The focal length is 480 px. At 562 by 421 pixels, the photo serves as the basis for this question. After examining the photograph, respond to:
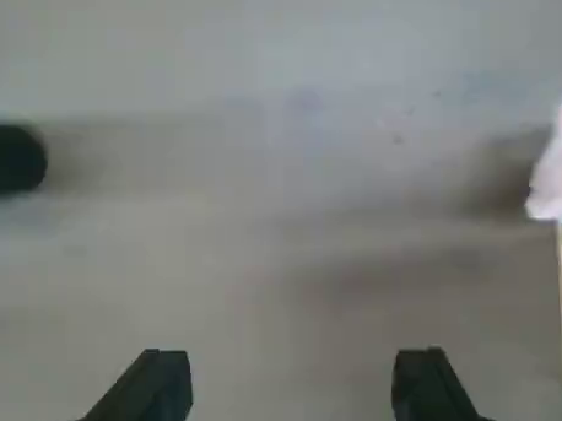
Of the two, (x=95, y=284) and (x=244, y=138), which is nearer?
(x=244, y=138)

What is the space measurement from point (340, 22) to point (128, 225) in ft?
1.195

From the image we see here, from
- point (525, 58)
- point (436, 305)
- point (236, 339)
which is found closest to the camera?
point (525, 58)

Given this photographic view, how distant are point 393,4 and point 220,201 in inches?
12.26

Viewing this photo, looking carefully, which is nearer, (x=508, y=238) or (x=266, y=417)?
(x=508, y=238)

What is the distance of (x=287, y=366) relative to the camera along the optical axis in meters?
0.625

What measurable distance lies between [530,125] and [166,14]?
0.448 metres

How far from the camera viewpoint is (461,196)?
0.552m

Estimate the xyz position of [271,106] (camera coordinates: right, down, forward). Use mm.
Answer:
(-10, -125, 573)

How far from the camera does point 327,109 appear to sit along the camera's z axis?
562 millimetres

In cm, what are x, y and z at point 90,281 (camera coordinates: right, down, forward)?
(-25.1, 9.4, 65.3)

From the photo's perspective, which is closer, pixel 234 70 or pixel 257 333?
pixel 234 70

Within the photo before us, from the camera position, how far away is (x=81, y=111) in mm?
615

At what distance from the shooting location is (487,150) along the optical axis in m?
0.538

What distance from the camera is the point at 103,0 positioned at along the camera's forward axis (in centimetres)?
58.6

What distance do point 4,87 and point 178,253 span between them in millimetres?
300

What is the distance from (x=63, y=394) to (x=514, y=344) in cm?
61.4

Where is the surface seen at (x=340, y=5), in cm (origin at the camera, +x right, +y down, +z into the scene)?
(6.9, -23.6, 54.0)

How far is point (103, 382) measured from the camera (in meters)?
0.675

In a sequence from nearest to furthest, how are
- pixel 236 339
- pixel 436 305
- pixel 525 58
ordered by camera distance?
1. pixel 525 58
2. pixel 436 305
3. pixel 236 339

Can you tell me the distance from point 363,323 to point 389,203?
158mm

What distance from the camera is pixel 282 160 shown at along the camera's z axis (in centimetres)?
58.2

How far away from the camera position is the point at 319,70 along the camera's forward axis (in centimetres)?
55.6
